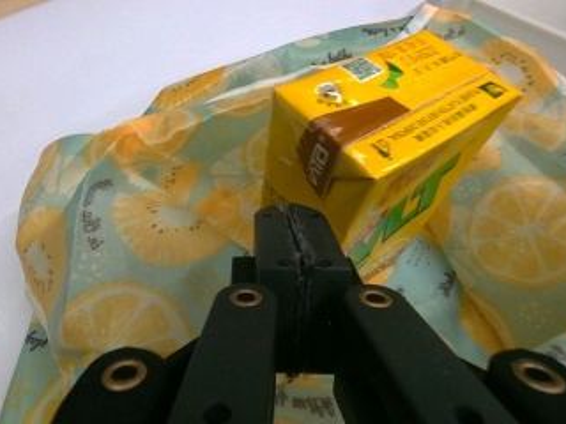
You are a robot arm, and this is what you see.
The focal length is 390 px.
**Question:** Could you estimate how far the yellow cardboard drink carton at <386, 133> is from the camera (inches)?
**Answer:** 4.1 in

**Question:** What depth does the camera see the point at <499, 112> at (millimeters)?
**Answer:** 118 mm

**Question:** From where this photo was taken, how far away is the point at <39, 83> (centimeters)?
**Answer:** 25.0 cm

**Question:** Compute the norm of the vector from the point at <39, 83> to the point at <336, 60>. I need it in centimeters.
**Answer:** 20.1 cm

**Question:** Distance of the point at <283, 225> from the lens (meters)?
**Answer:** 0.094 m

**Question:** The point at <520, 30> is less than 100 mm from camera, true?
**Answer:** nope

